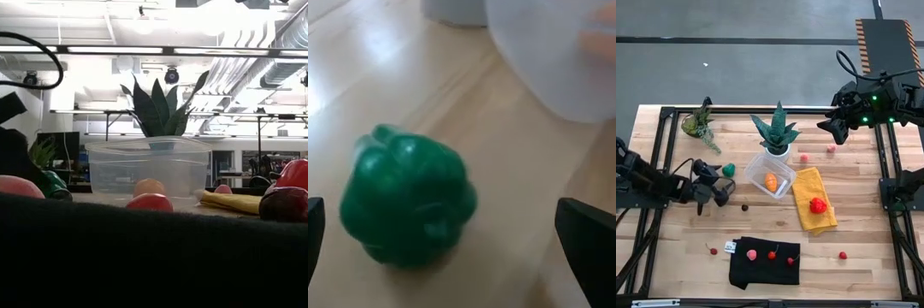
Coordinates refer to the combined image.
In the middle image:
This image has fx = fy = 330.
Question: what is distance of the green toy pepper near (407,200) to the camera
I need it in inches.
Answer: 4.1 inches

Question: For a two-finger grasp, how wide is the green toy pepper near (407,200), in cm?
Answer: 4.3 centimetres

